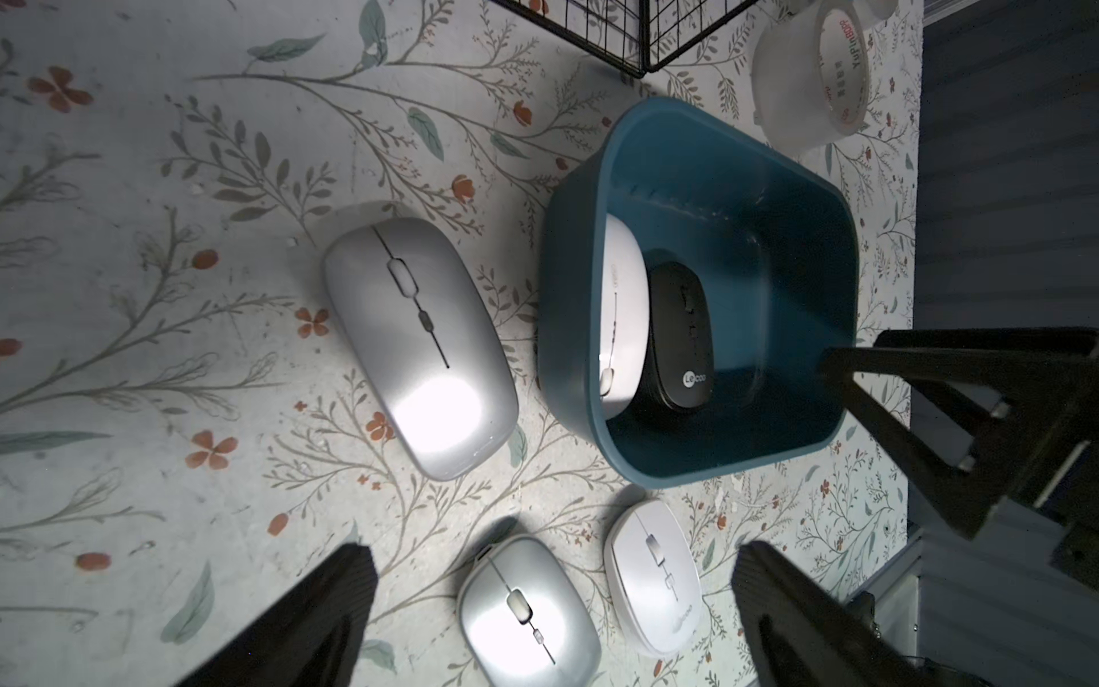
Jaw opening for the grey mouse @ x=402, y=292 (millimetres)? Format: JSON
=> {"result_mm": 54}
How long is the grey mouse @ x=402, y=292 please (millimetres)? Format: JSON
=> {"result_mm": 107}
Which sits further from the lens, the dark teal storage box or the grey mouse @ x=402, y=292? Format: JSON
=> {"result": "dark teal storage box"}
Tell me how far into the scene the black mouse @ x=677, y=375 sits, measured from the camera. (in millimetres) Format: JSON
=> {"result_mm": 228}
